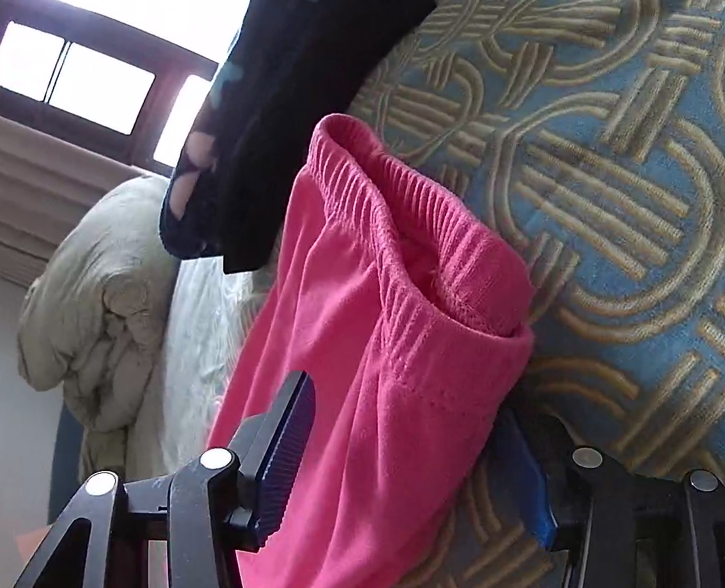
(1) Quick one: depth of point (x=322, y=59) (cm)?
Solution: 26.1
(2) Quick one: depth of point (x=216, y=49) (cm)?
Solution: 203.1
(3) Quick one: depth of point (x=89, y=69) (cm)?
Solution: 181.7
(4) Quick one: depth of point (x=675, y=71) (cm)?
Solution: 8.7
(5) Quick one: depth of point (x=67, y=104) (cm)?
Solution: 186.8
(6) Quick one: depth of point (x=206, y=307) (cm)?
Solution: 52.5
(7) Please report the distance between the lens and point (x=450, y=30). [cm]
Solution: 20.3
